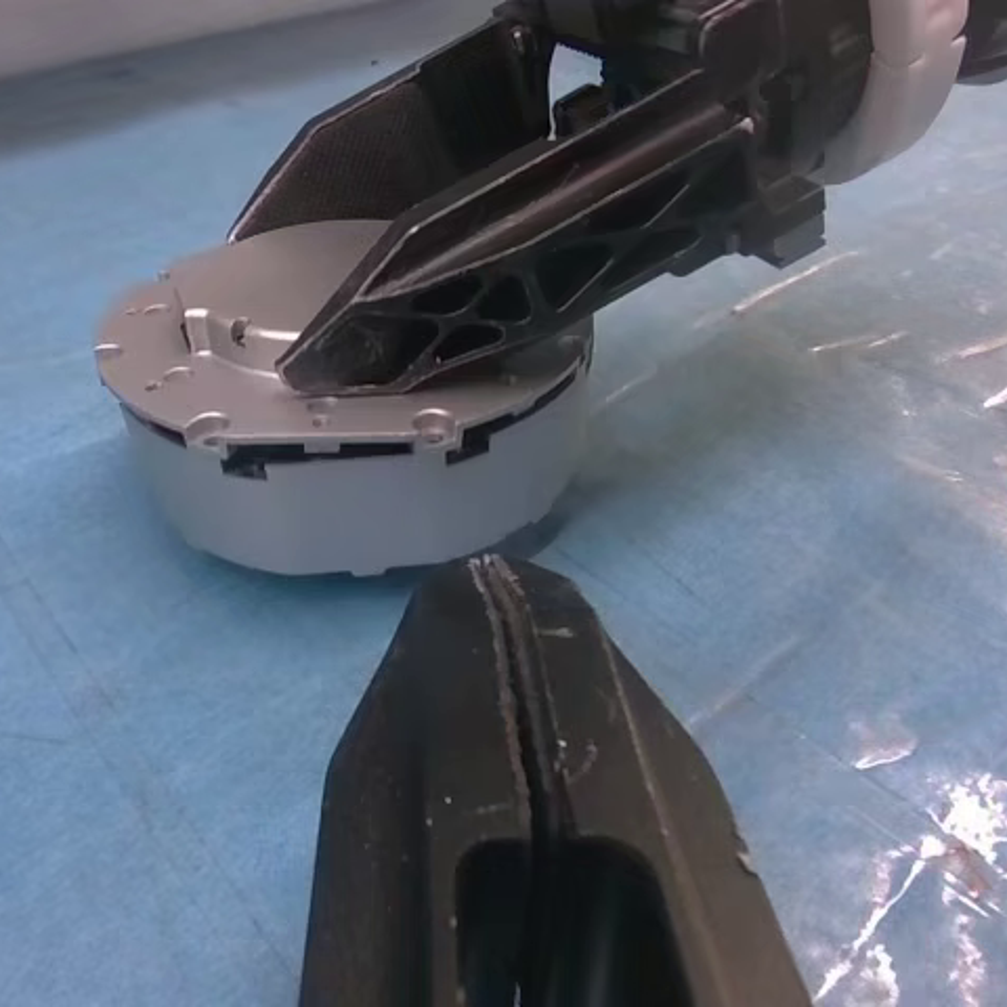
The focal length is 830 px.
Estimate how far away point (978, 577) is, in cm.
15.6
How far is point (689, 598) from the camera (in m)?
0.15
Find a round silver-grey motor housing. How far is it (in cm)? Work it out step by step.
Location: (277, 481)
Edge pixels: (118, 397), (584, 397)
Size in the image = 584 - 118 = 466 px
True size: about 7.9 cm
Depth = focal length * true size / size in the image = 830 * 7.9 / 466 = 14.1 cm
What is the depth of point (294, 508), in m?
0.14
